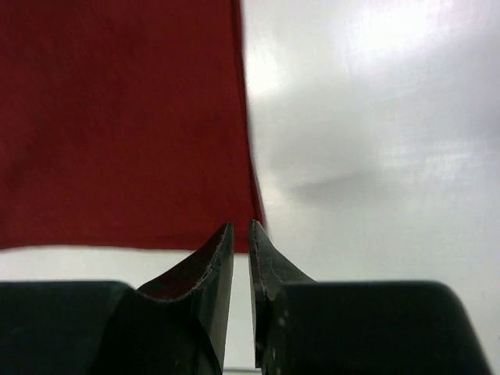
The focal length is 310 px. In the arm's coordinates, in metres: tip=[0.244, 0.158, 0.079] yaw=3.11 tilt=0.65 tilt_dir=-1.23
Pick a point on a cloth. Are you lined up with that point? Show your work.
Cloth: pixel (126, 152)
Where the gripper would land if it went straight down: (268, 195)
Error right in the picture: about -0.098 m
Error up in the picture: about 0.027 m
Picture right, in the arm's axes = (cos(yaw), sin(yaw)) = (cos(3.11), sin(3.11)) = (-1.000, 0.032)
Picture up, in the arm's axes = (-sin(yaw), cos(yaw)) = (-0.032, -1.000)
Move = error right * picture right + error up * picture up = -0.098 * (-1.000, 0.032) + 0.027 * (-0.032, -1.000) = (0.097, -0.030) m
New position = tip + move = (0.244, 0.158) + (0.097, -0.030) = (0.341, 0.128) m
Distance to move = sqrt(0.097^2 + (-0.030)^2) = 0.102 m
Lined up (within 0.02 m)? 0.102 >= 0.02, so no
